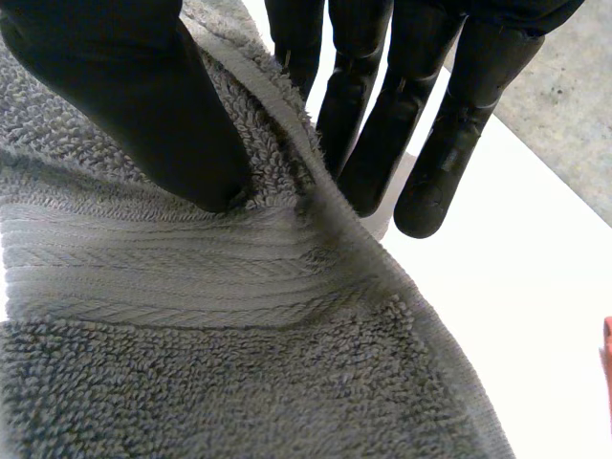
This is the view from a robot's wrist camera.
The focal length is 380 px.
depth separation point (469, 355) to point (438, 257) = 4.3 cm
estimated depth of point (577, 219) = 46.7 cm
estimated depth of point (584, 287) = 34.5 cm
point (602, 144) distance from viewpoint = 50.8 cm
point (480, 336) camera depth = 22.6 cm
range to point (510, 128) = 57.3 cm
